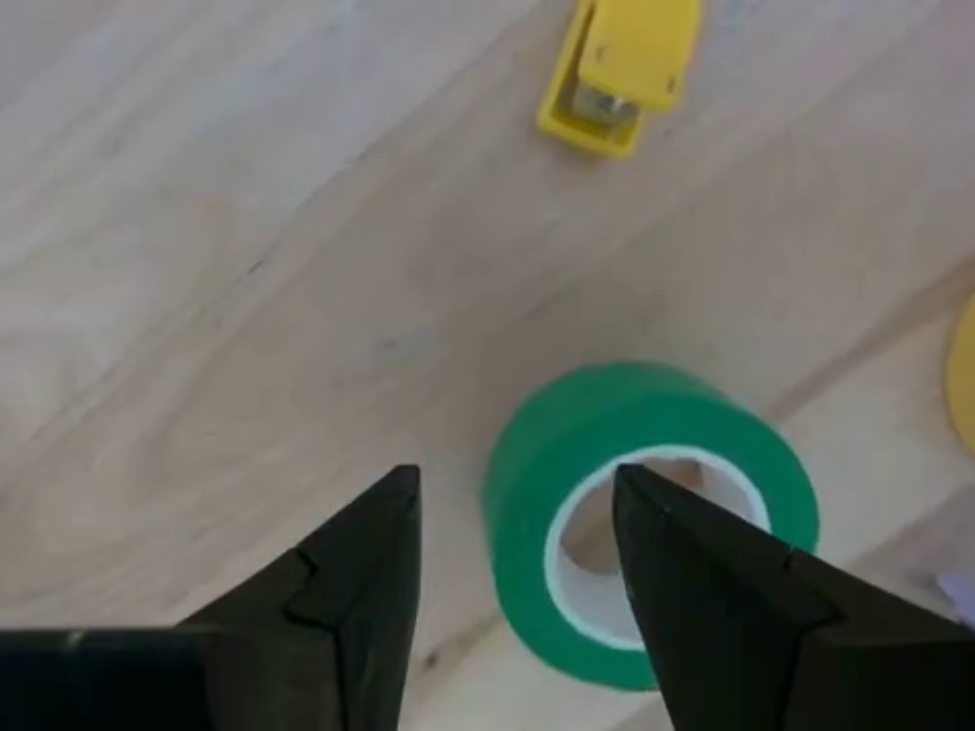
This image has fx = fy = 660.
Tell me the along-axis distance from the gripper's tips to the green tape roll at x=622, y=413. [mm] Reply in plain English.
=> Along the gripper's pointing direction, the green tape roll at x=622, y=413 lies ahead of the fingertips by 12 millimeters.
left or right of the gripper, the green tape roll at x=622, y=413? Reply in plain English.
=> Aligning the TCP with the green tape roll at x=622, y=413 requires a shift to the right.
